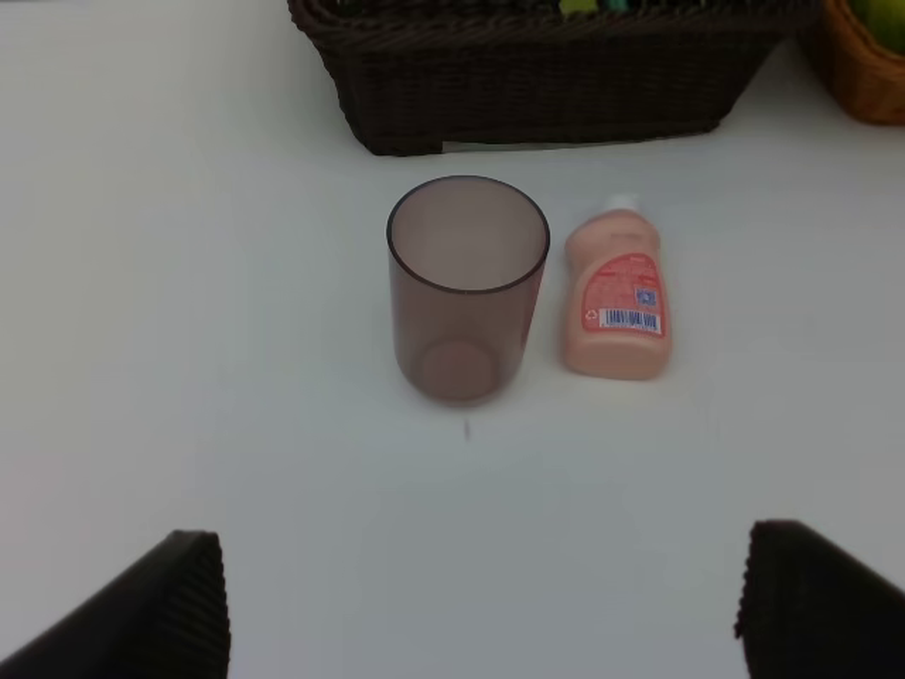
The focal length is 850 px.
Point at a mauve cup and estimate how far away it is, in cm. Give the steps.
Position in the image: (467, 236)
Endpoints: (468, 177), (468, 403)
Size in pixels = 403 - 177 = 226 px
Physical size ≈ 10.9 cm
Depth = focal length × physical size / size in pixels = 850 × 10.9 / 226 = 41.0 cm
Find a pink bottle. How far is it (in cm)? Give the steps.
Position in the image: (617, 335)
Endpoints: (571, 292), (665, 292)
Size in pixels = 665 - 571 = 94 px
Physical size ≈ 4.7 cm
Depth = focal length × physical size / size in pixels = 850 × 4.7 / 94 = 42.5 cm
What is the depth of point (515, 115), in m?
0.508
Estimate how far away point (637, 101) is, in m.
0.511
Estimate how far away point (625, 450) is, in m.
0.411
